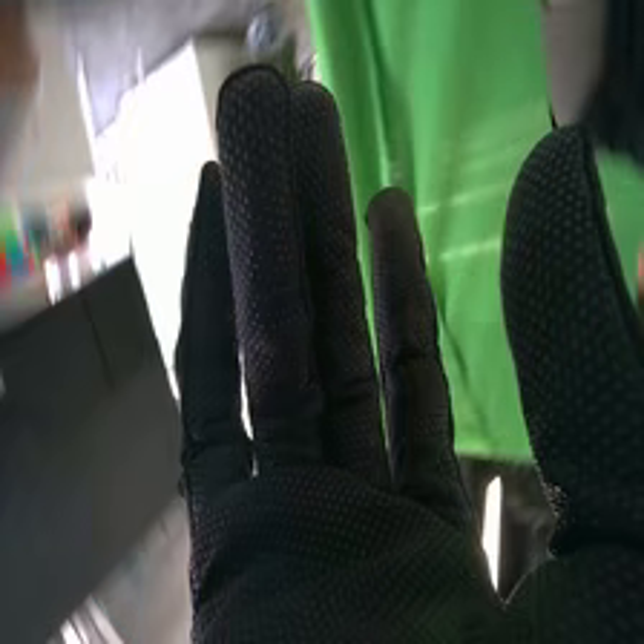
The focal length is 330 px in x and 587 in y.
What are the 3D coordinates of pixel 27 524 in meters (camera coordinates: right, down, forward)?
(-0.488, 0.189, 0.528)

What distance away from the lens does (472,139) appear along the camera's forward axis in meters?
1.152

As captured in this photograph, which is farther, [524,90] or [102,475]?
[524,90]

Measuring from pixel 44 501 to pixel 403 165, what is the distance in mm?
1213

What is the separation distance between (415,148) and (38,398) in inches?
46.68

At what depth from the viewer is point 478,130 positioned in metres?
1.135

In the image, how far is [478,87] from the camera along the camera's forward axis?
43.06 inches

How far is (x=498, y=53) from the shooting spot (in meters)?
1.037

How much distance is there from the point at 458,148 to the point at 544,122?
0.866ft

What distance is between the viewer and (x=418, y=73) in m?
1.173

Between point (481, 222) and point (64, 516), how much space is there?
131.6 cm

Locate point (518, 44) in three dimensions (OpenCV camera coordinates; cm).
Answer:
(60.4, -48.3, 100.4)

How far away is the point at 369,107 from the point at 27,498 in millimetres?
1208

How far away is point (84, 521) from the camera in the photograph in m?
0.578

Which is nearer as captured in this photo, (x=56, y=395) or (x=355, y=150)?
(x=56, y=395)

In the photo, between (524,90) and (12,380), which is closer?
(12,380)

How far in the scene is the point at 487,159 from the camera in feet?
3.779

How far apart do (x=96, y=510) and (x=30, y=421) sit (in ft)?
0.445

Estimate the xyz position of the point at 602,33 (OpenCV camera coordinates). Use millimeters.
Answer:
(513, -299, 597)

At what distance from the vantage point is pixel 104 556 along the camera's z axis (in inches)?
23.29

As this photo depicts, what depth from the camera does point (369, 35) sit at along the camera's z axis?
4.070ft
